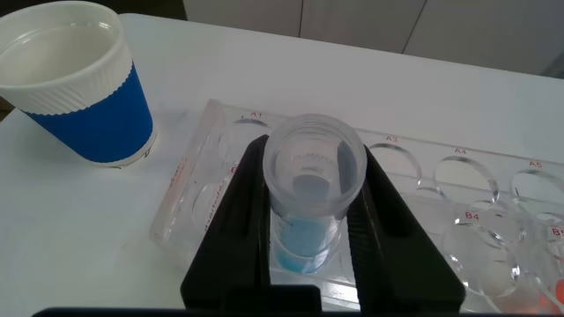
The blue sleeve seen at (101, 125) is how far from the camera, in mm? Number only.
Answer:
166
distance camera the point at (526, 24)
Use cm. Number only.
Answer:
71.2
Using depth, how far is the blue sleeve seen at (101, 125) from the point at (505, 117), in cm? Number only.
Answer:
30.0
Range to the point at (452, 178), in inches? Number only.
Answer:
8.0
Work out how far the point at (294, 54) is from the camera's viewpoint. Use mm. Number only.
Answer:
276
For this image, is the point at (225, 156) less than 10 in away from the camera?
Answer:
Yes.
